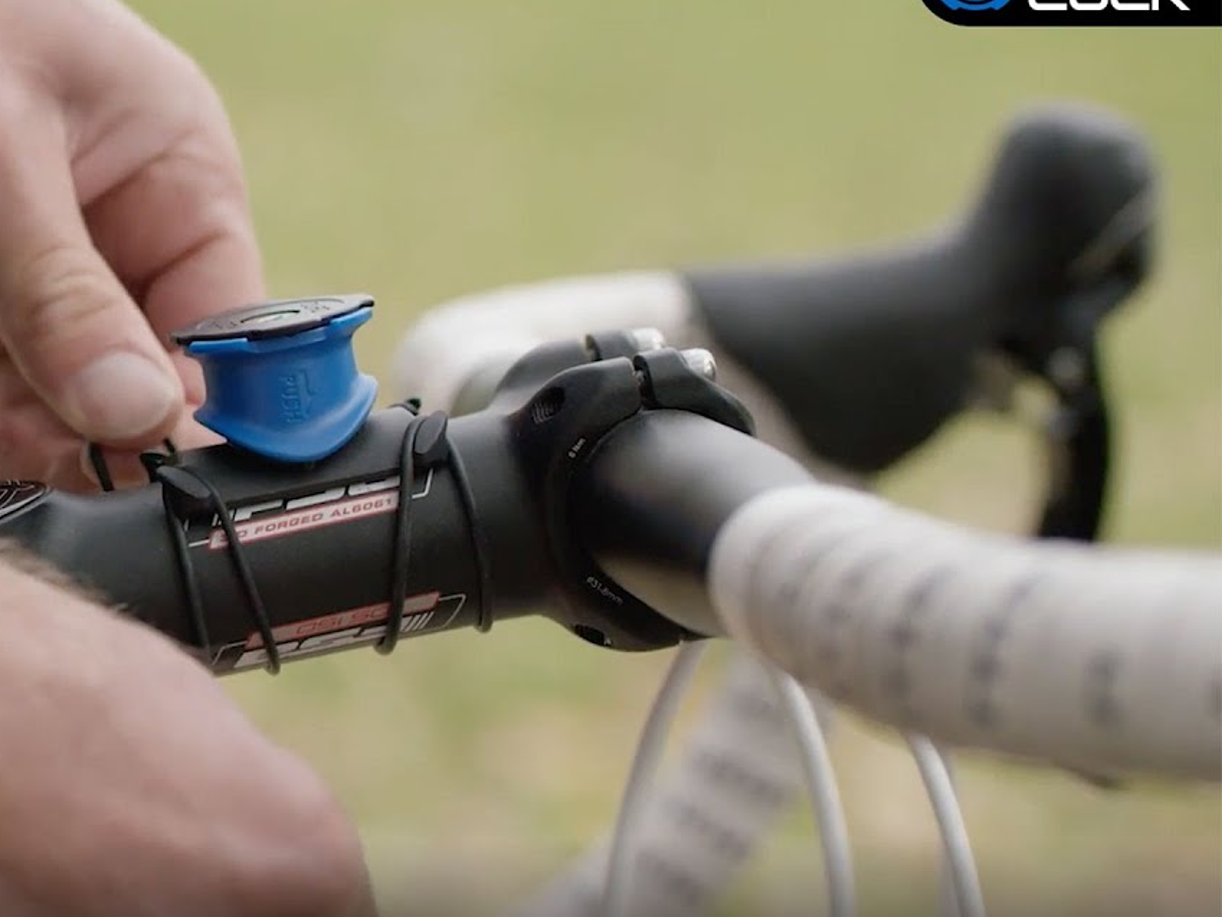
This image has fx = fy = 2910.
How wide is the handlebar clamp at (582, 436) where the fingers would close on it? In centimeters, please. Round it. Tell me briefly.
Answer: The width of the handlebar clamp at (582, 436) is 5 cm.
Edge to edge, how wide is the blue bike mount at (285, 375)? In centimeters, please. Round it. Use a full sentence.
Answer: The true width of the blue bike mount at (285, 375) is 3 cm.
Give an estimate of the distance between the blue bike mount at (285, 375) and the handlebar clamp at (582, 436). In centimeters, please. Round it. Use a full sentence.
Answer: The distance of the blue bike mount at (285, 375) from the handlebar clamp at (582, 436) is about 5 cm.
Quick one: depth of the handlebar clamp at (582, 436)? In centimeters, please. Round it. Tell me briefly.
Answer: The depth of the handlebar clamp at (582, 436) is 45 cm.
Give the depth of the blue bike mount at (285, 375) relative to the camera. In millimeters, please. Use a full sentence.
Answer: The estimated depth of the blue bike mount at (285, 375) from the camera is 450 mm.
